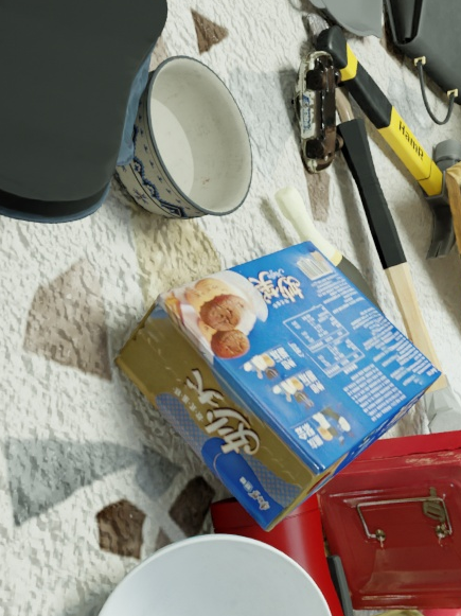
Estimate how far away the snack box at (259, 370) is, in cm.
69.8
